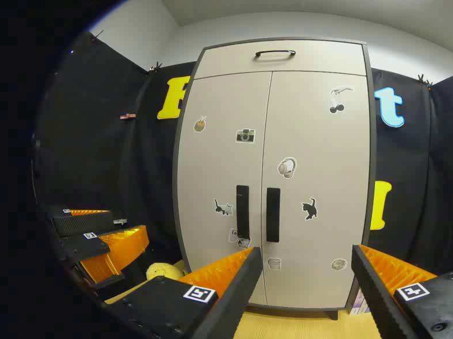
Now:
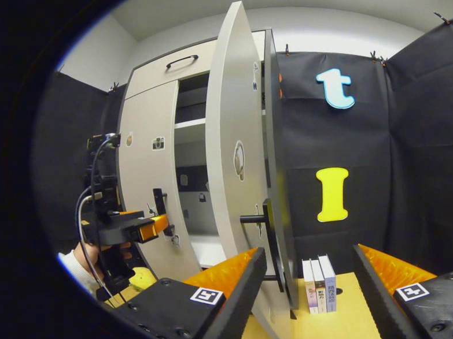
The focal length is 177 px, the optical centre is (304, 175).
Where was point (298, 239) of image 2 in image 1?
hidden
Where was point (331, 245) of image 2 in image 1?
hidden
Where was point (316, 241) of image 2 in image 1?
hidden
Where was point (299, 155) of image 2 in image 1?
hidden
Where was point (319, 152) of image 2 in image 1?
hidden
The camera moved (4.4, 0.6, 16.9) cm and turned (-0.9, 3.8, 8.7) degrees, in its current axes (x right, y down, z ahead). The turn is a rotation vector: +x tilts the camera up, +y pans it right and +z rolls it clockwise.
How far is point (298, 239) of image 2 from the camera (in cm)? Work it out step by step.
In image 1: hidden, so can't triangulate
Depth ≈ 82.2 cm
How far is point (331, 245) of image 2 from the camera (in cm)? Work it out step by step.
In image 1: hidden, so can't triangulate
Depth ≈ 84.9 cm
